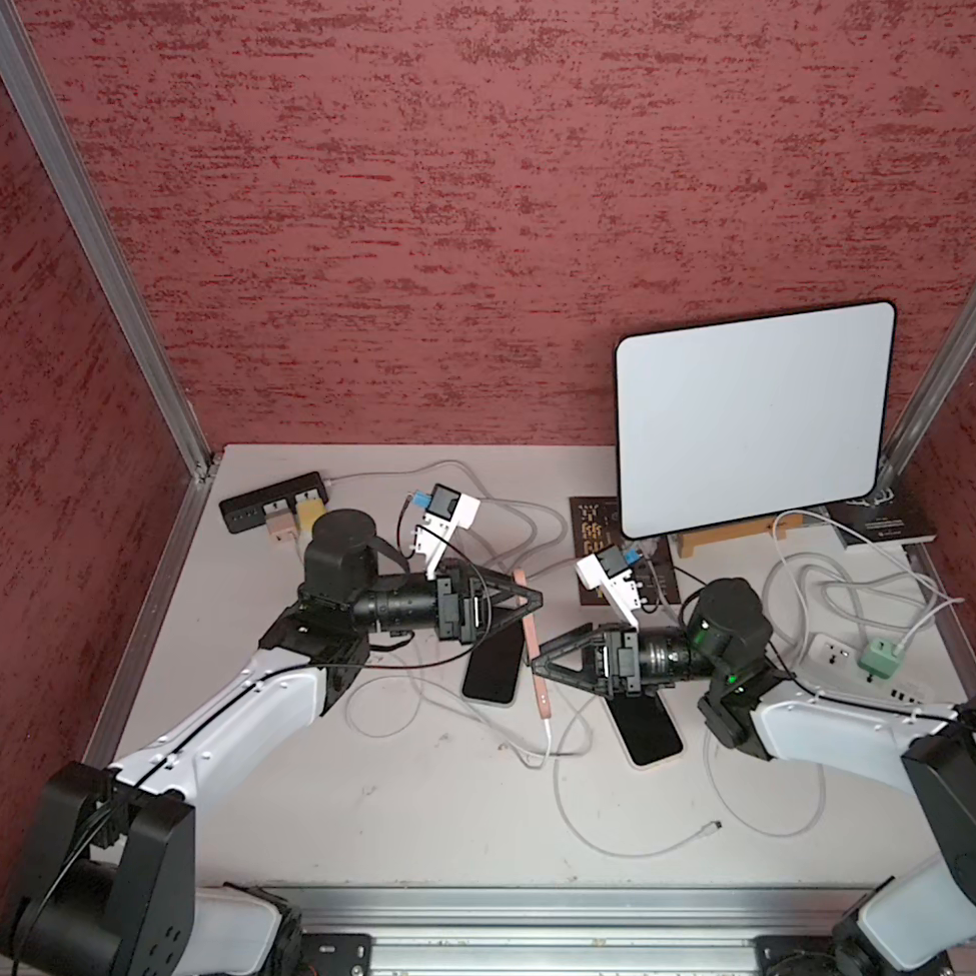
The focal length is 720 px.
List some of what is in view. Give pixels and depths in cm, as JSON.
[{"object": "black power strip", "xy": [245, 512], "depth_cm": 111.5}, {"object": "wooden tablet stand", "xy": [687, 544], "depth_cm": 107.4}, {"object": "black booklet right corner", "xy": [888, 518], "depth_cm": 114.2}, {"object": "white tablet panel", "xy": [756, 417], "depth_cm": 105.9}, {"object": "white power strip", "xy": [825, 659], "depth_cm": 96.6}, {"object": "green plug adapter", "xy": [880, 658], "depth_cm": 92.2}]
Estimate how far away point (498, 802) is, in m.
0.87
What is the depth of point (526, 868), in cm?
82.7
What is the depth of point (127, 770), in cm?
46.0
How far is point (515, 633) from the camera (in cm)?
101.3
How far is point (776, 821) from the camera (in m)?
0.86
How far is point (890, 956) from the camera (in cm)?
62.8
